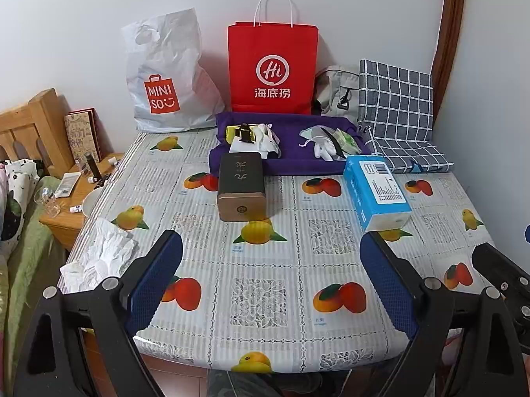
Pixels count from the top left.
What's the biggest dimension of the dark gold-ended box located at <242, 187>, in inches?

5.2 in.

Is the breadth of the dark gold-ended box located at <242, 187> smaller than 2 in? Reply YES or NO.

NO.

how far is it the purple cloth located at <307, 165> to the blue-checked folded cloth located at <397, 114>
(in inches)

13.1 in.

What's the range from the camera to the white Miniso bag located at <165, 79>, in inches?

19.5 in.

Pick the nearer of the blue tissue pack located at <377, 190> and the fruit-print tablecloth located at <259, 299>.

The fruit-print tablecloth.

